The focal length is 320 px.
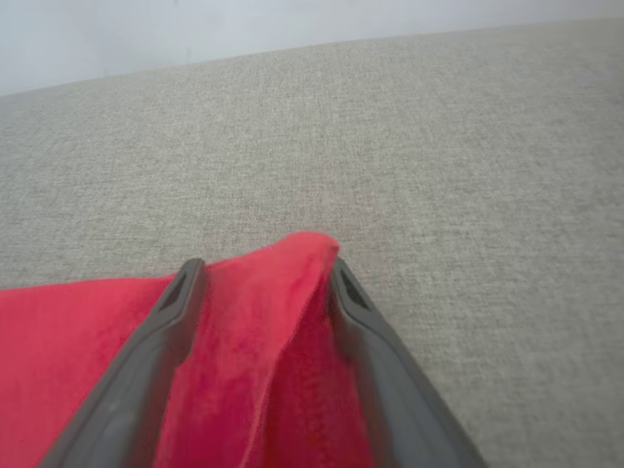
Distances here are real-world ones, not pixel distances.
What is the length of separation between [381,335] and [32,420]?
0.336 ft

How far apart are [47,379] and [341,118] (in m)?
0.153

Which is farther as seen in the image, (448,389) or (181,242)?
(181,242)

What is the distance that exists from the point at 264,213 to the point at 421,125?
0.081 meters

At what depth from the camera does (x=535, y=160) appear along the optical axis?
0.434 feet

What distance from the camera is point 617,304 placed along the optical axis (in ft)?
0.320

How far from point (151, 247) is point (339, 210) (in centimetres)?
7.2

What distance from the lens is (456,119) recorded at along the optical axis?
0.149 meters

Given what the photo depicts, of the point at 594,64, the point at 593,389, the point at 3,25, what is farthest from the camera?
the point at 3,25

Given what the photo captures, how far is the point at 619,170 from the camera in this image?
0.127m

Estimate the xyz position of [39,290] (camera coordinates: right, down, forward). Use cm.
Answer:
(-10.0, 2.0, 10.4)

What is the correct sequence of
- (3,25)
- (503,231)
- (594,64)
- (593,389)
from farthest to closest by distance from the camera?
(3,25) → (594,64) → (503,231) → (593,389)

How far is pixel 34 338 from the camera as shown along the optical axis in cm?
9.3

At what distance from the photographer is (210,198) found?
128 millimetres

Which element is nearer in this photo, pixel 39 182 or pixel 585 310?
pixel 585 310

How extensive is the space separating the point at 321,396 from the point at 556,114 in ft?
0.501

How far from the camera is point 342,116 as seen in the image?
156 millimetres

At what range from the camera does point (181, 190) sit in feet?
0.432

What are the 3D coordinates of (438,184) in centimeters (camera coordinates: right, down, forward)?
(4.7, -1.8, 12.7)

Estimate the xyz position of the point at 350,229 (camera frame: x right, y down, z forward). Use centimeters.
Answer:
(1.3, -0.2, 11.6)

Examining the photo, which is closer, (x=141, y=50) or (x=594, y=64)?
(x=594, y=64)

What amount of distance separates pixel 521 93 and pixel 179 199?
0.161 metres

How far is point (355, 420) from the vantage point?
0.266 ft
